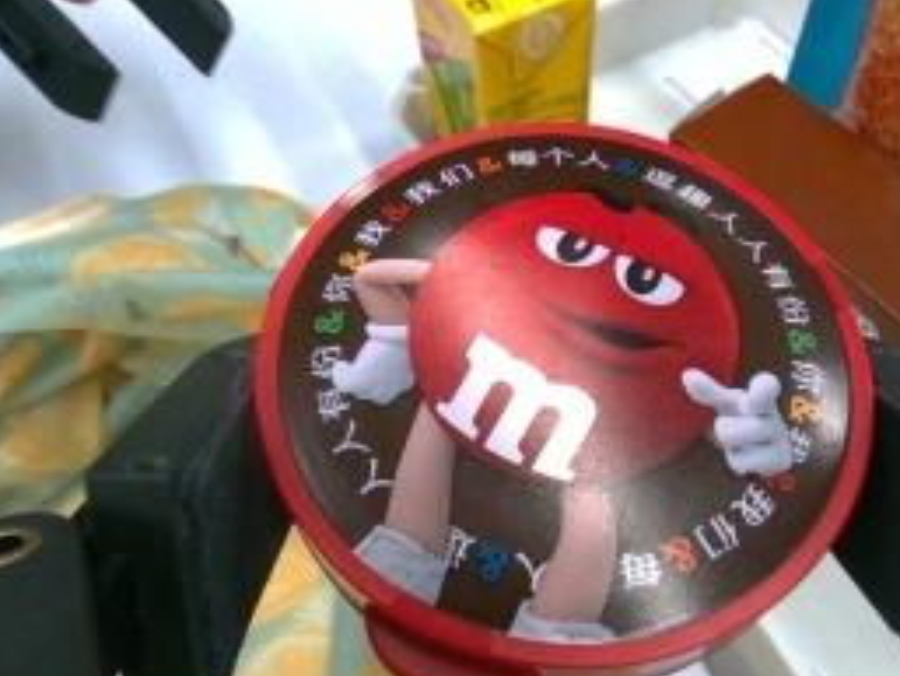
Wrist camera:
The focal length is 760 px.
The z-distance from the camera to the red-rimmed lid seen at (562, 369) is 80 mm.
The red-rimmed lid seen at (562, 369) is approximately 63 mm in width.
